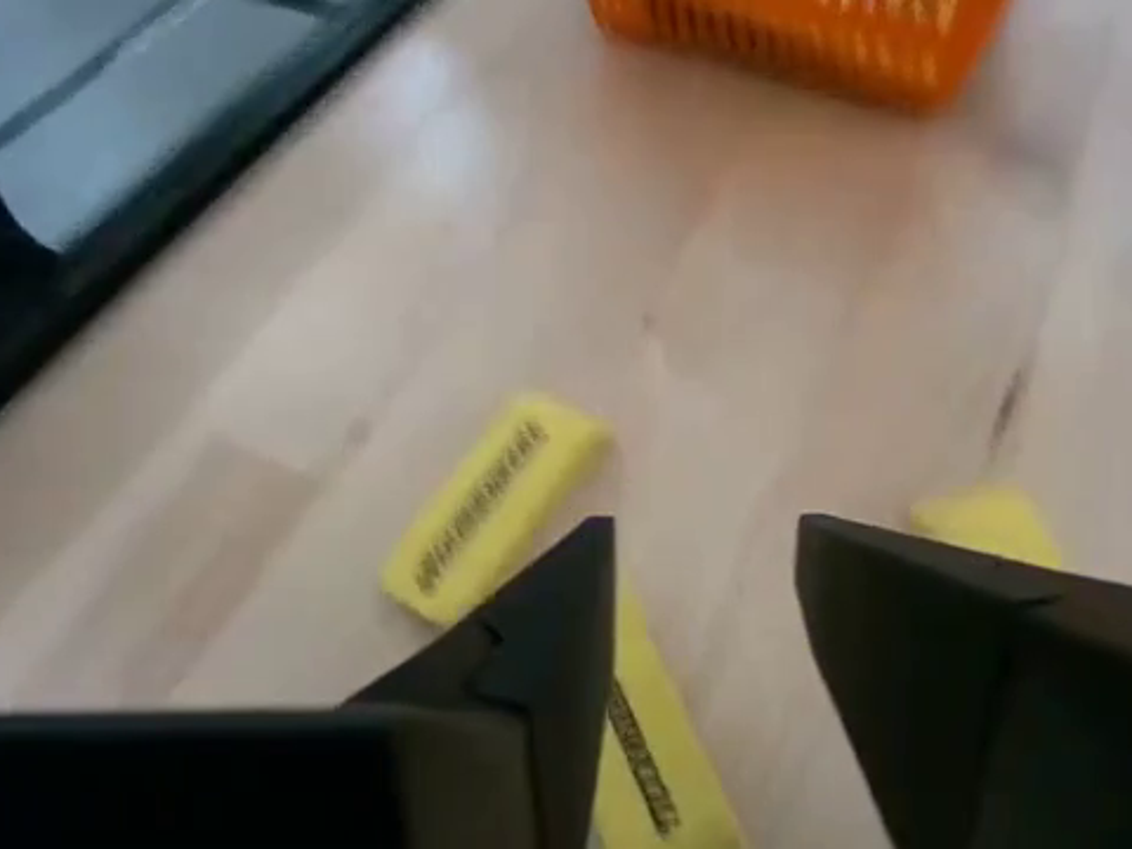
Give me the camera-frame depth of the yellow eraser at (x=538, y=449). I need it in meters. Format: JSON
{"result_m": 0.167}
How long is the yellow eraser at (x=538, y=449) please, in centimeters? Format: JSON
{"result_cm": 5.3}
